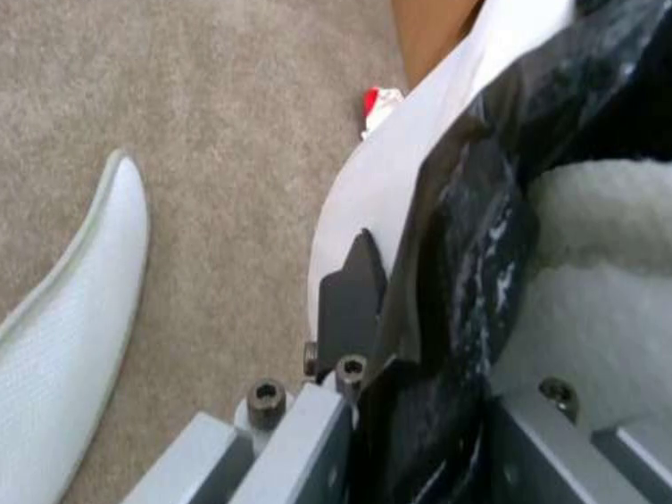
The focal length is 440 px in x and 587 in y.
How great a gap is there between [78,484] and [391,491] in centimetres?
32.9

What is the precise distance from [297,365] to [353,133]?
1.008ft

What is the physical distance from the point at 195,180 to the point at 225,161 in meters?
0.045

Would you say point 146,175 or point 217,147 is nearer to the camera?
point 146,175

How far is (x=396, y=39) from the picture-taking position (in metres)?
0.831

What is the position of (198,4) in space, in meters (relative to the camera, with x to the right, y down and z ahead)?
(-0.183, -0.247, 0.585)

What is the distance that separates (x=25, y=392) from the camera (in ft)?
0.877

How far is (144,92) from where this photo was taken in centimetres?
48.7

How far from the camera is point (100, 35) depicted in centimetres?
48.8

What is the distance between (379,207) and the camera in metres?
0.148

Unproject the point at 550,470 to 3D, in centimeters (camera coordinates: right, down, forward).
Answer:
(3.6, 2.7, 7.1)

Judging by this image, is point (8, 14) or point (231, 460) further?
point (8, 14)

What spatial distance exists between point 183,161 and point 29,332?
0.239 meters

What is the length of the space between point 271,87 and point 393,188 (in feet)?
1.610

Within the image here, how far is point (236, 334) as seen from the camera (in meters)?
0.431

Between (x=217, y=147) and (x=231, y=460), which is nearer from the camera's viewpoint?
(x=231, y=460)

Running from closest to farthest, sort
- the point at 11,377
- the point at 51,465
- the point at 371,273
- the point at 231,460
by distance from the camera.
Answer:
the point at 231,460, the point at 371,273, the point at 11,377, the point at 51,465

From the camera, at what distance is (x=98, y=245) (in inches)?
12.82

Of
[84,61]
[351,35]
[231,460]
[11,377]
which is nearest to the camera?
[231,460]

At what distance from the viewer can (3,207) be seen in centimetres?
36.9

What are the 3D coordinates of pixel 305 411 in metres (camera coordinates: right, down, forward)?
(-0.006, 0.024, 0.085)

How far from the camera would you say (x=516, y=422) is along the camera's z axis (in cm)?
8.0

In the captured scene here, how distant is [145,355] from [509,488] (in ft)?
1.184
